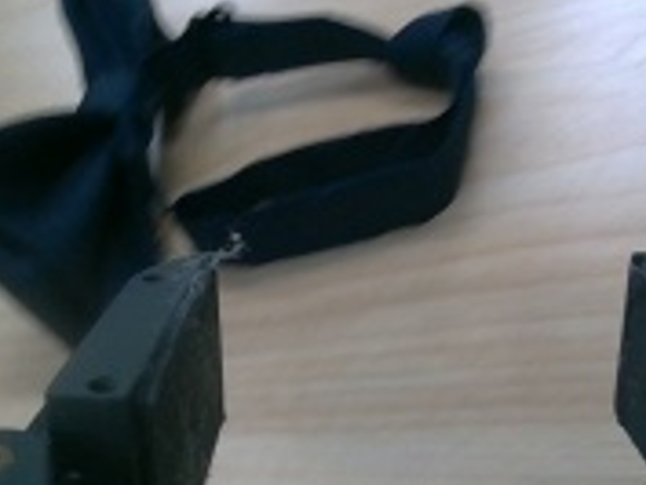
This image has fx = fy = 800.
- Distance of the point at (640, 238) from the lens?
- 15.4 cm
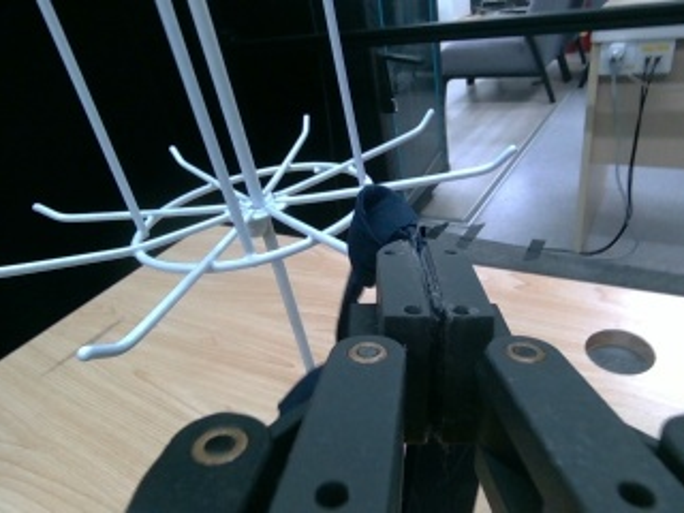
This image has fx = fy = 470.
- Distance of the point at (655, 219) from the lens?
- 158.7 cm
